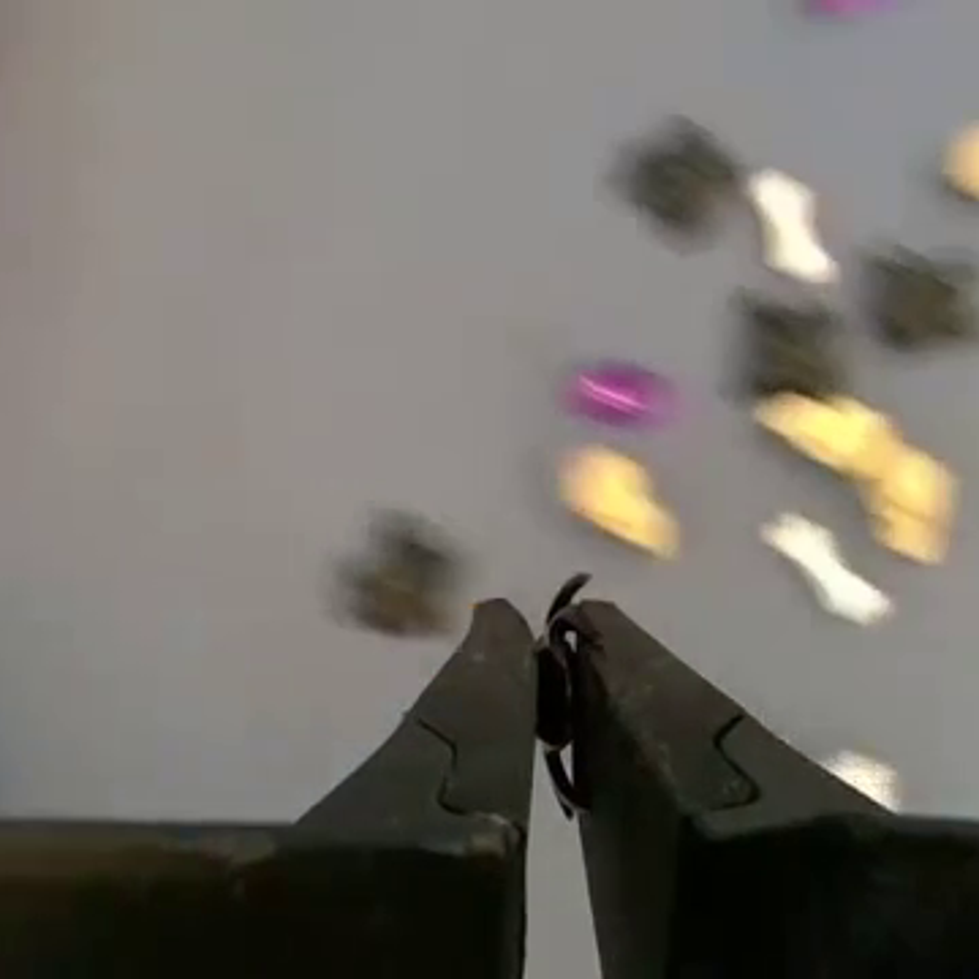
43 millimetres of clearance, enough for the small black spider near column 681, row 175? yes
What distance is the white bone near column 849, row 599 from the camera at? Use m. 0.20 metres from the camera.
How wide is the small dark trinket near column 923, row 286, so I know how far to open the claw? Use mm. I'd put it at 25 millimetres.
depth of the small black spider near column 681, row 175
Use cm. About 22 centimetres from the camera.
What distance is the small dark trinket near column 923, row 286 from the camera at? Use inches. Roughly 8 inches from the viewpoint.
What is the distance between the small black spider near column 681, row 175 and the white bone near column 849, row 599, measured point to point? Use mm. Straight line: 110 millimetres.
